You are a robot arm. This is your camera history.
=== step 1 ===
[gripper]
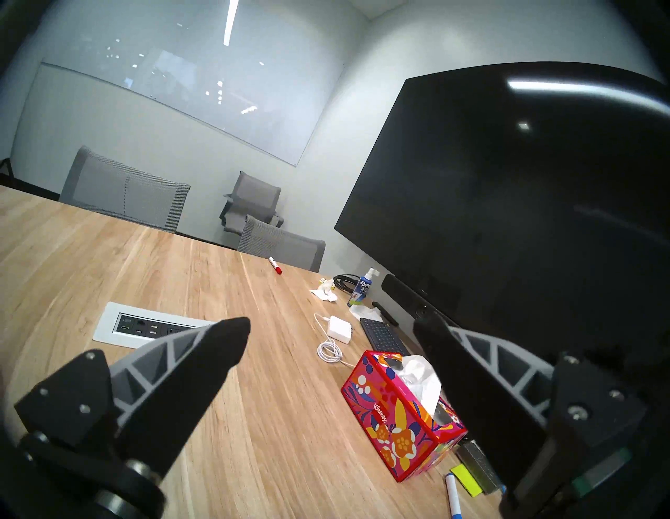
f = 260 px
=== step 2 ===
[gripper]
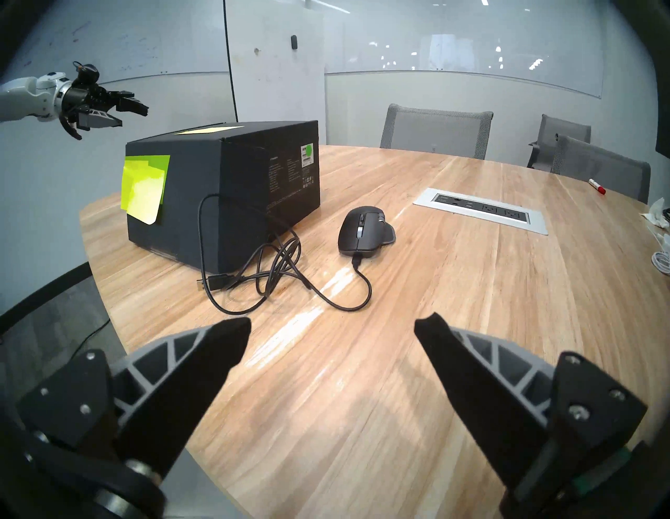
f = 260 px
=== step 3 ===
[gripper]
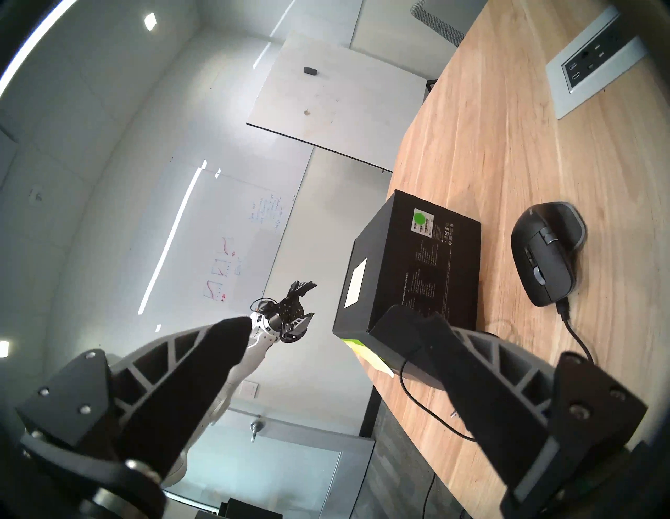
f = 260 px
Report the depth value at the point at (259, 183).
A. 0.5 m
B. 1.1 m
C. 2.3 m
C.
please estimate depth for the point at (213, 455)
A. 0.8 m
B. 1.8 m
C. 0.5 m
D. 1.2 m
B.
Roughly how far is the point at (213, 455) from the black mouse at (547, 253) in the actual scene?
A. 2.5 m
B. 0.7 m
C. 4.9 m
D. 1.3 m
A.
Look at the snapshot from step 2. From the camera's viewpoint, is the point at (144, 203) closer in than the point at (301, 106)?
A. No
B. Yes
B.
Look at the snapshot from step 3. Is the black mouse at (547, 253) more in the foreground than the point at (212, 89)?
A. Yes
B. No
A.
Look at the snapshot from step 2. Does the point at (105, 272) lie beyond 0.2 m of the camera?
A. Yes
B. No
A.
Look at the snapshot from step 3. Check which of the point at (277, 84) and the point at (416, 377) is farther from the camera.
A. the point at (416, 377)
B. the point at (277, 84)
B.
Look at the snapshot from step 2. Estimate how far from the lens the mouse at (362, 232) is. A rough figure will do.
0.3 m
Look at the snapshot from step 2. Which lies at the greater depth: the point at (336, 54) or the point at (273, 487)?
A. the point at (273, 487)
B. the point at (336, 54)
B.
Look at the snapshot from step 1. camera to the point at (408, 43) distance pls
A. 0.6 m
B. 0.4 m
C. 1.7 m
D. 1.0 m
C.
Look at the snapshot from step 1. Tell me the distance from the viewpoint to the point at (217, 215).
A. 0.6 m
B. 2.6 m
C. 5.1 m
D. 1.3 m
B.
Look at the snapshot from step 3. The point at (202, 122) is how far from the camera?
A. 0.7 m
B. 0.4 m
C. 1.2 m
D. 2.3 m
D.
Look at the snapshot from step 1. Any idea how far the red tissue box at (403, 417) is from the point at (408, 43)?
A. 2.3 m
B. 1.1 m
A.
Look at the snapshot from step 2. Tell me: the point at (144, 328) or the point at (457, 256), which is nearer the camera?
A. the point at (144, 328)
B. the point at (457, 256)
A.
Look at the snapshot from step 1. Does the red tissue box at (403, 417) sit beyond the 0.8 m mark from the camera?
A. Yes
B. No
B.
